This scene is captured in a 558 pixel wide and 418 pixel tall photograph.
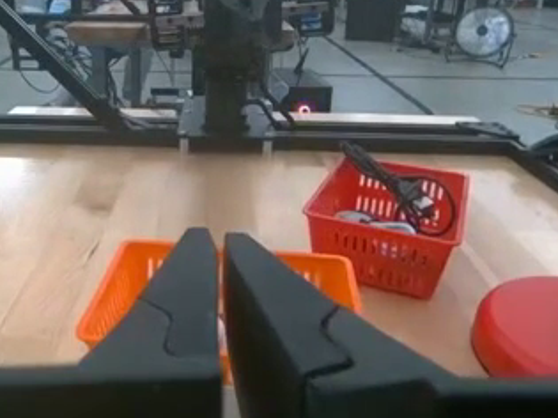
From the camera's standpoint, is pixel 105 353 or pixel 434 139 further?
pixel 434 139

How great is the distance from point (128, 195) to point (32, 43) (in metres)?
0.265

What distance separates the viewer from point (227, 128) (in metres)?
0.748

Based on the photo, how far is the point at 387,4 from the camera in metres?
4.491

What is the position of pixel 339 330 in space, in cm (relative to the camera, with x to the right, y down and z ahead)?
(0.7, 1.5, 7.5)

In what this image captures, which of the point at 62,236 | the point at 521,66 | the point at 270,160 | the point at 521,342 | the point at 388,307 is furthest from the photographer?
the point at 521,66

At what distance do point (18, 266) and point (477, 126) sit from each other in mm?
647

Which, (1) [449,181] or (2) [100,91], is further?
(2) [100,91]

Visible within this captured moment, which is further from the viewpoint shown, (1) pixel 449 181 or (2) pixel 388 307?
(1) pixel 449 181

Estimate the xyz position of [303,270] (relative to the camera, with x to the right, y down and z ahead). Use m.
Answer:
(0.014, 0.040, 0.393)

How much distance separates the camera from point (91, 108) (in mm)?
734

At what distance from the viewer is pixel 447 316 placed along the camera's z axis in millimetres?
453

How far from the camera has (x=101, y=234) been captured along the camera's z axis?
0.515 m

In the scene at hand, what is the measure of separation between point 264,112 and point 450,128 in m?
0.260

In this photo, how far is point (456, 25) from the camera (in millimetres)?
4473

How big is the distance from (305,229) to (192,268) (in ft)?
1.553

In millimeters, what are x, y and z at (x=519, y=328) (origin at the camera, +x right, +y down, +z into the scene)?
(148, 74, 397)

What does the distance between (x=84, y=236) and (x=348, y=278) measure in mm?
258

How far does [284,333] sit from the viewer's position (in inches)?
2.86

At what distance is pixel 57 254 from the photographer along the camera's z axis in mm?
473

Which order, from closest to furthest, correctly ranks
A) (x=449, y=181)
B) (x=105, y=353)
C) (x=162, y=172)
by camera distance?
(x=105, y=353) < (x=449, y=181) < (x=162, y=172)

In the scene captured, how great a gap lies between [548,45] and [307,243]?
508.8 centimetres

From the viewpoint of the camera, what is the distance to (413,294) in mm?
465
